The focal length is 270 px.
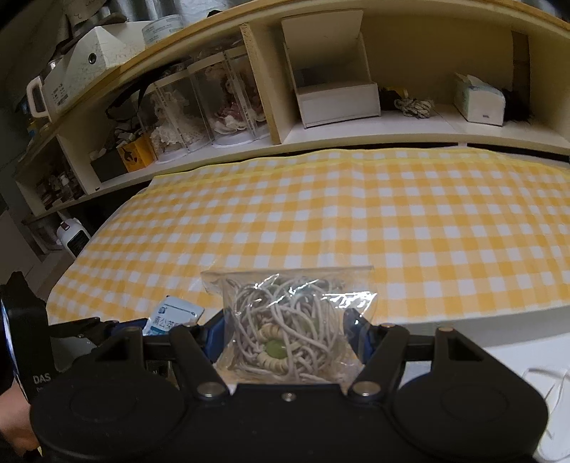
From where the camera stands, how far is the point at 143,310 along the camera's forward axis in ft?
0.985

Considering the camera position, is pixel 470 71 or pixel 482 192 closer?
pixel 482 192

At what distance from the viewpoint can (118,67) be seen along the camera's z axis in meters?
0.380

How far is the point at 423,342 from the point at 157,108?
711mm

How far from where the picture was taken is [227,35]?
37.3 cm

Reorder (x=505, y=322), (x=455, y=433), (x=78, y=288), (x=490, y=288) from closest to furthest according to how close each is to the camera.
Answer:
(x=455, y=433) → (x=505, y=322) → (x=490, y=288) → (x=78, y=288)

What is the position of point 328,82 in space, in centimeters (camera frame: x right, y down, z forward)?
(8.9, -38.6, 53.2)

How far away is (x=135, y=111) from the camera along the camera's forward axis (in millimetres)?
555

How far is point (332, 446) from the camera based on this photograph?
0.039 metres

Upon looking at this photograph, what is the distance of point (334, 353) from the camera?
0.117 m

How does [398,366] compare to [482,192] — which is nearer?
[398,366]

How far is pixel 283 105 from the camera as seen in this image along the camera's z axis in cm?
48.0

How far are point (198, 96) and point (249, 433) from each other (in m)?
0.699

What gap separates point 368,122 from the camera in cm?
47.9

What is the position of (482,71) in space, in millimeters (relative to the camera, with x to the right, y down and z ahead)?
(495, -455, 431)

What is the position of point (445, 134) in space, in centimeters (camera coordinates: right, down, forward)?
(28.4, -20.7, 39.5)

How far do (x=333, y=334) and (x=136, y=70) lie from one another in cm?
60.1

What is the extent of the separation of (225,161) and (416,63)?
524 mm

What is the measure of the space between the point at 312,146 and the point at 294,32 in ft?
0.809

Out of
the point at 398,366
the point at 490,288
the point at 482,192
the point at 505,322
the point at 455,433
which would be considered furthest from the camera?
the point at 482,192

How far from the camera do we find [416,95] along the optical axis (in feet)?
1.759
